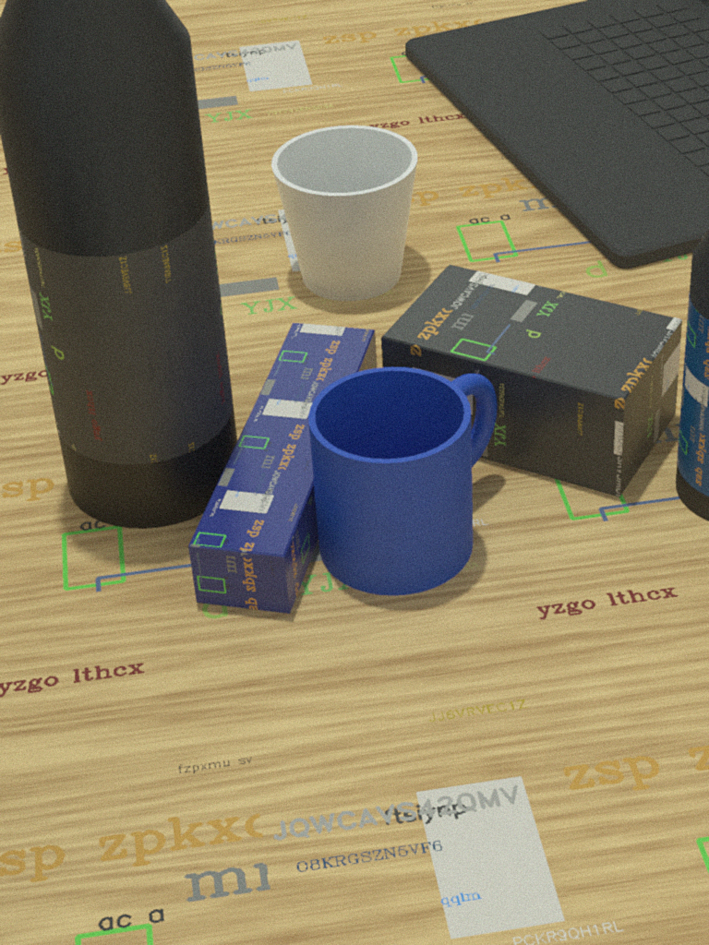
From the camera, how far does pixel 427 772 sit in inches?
29.23

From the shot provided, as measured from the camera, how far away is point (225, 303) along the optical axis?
3.401 feet

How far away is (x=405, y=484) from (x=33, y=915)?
0.793 ft

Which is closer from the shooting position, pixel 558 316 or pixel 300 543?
pixel 300 543

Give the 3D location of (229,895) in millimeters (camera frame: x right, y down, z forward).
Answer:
(-49, 165, 698)

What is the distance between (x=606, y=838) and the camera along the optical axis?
27.95 inches

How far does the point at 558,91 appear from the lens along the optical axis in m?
1.20

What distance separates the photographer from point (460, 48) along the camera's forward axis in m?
1.26

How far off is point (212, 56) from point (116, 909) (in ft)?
2.52

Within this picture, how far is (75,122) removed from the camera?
29.25 inches

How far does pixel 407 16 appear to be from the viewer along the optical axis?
133.8 cm

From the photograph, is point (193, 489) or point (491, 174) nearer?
point (193, 489)

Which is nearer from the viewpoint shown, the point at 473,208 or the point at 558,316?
the point at 558,316

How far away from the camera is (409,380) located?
0.84 metres

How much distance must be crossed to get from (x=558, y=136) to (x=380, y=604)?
1.456 feet

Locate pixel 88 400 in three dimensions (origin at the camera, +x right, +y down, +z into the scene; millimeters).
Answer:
(-124, -34, 835)

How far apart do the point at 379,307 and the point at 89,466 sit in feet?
0.77
